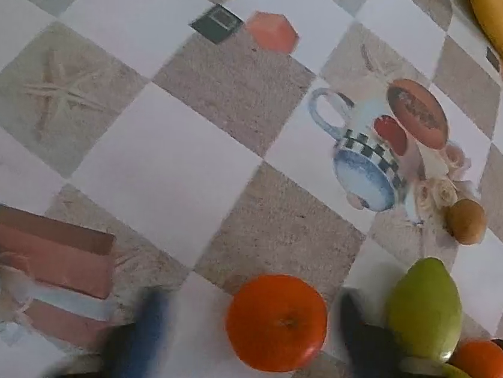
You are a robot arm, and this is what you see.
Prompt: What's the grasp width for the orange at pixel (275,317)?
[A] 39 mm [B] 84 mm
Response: [A] 39 mm

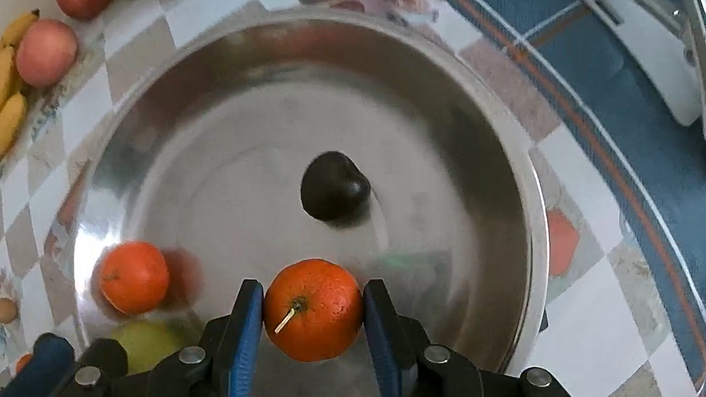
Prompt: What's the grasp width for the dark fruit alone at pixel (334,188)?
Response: 27 mm

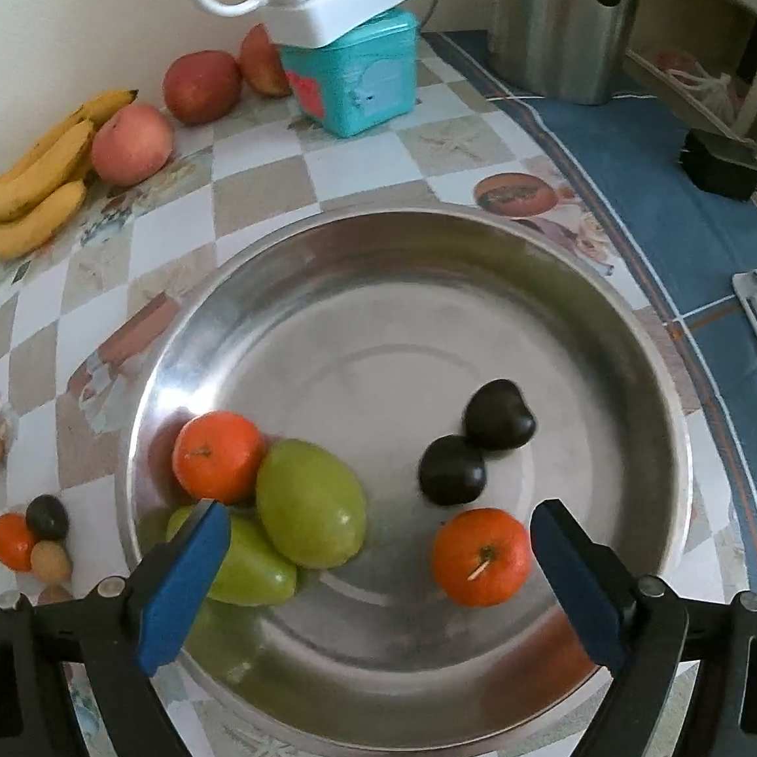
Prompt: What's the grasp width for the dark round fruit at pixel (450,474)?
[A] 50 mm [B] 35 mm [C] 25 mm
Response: [C] 25 mm

